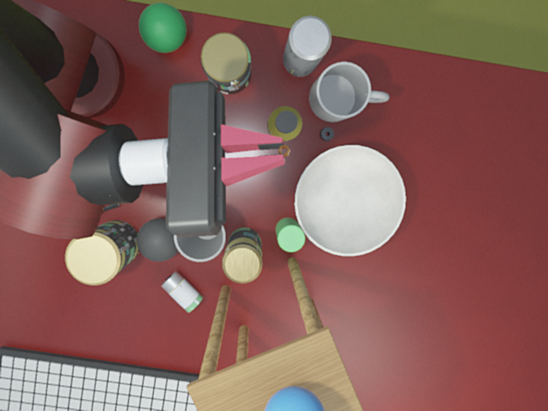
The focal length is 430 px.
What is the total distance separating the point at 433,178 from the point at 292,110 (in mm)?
269

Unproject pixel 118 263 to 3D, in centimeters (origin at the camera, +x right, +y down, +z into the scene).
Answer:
(-21.2, 7.9, 58.7)

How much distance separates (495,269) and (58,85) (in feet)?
2.328

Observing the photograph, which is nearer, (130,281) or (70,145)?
(70,145)

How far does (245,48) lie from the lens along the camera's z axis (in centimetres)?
54.7

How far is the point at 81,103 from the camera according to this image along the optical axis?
2.060ft

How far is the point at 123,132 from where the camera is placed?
16.40 inches

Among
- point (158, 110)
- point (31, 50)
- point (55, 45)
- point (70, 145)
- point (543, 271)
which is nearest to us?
point (70, 145)

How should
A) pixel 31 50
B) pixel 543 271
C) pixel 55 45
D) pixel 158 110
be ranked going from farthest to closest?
pixel 543 271 > pixel 158 110 > pixel 55 45 > pixel 31 50

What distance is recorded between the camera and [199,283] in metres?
0.706

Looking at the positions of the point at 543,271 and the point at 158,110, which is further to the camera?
the point at 543,271

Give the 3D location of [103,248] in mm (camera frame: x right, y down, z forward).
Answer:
(-231, 59, 581)

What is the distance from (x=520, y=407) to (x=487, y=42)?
1.005 meters

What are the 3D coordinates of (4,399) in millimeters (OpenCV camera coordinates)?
(-441, 317, 703)

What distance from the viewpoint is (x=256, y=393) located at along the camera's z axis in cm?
41.4

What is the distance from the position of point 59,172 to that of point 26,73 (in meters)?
0.087

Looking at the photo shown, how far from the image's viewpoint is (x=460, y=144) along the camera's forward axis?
694 mm

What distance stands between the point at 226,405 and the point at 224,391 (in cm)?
1.4

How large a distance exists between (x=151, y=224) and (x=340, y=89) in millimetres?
356

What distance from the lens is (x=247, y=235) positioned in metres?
0.627

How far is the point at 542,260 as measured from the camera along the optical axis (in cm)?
72.5

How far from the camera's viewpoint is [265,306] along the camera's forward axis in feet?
2.346
